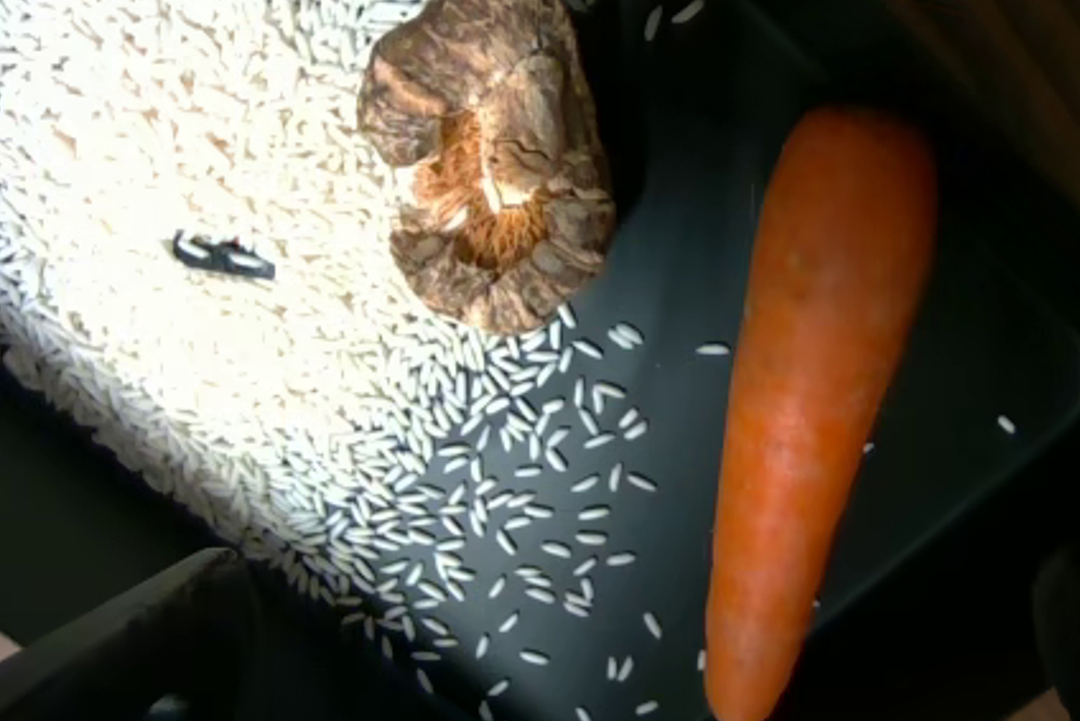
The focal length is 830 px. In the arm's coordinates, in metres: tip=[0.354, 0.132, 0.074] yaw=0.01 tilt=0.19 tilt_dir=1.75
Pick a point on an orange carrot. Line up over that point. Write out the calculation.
Orange carrot: at (808, 398)
Spot straight below the gripper: (656, 352)
Error right in the image ~ 0.027 m
Error up in the image ~ 0.004 m
Image right, in the arm's axes = (cos(yaw), sin(yaw)) = (cos(0.01), sin(0.01)) = (1.000, 0.010)
Image up, in the arm's axes = (-sin(yaw), cos(yaw)) = (-0.010, 1.000)
Move = error right * image right + error up * image up = 0.027 * (1.000, 0.010) + 0.004 * (-0.010, 1.000) = (0.027, 0.004) m
Target = tip + move = (0.354, 0.132) + (0.027, 0.004) = (0.381, 0.136) m
Length of the move = sqrt(0.027**2 + 0.004**2) = 0.027 m
Already lined up (within 0.02 m)? 0.027 >= 0.02, so no
